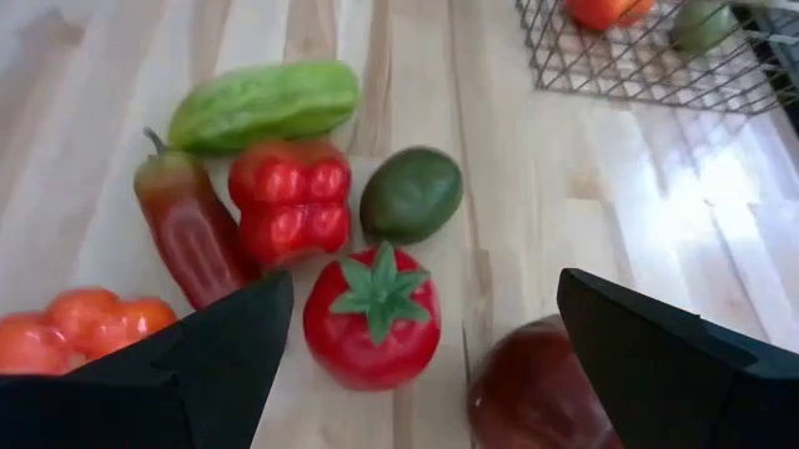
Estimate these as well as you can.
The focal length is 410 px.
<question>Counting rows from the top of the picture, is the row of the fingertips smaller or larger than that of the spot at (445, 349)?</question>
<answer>Smaller.</answer>
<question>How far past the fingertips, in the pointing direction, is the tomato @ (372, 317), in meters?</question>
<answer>Around 0.053 m.</answer>
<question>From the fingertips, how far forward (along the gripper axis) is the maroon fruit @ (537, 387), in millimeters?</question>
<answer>Around 43 mm.</answer>
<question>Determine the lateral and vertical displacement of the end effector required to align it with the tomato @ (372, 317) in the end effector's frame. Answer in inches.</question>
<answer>0.8 in left; 1.7 in down.</answer>
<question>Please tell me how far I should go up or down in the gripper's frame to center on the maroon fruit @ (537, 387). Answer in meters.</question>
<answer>0.073 m down.</answer>
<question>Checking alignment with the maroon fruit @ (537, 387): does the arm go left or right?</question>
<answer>Right.</answer>
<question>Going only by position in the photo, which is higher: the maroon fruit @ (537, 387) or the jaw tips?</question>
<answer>The jaw tips.</answer>
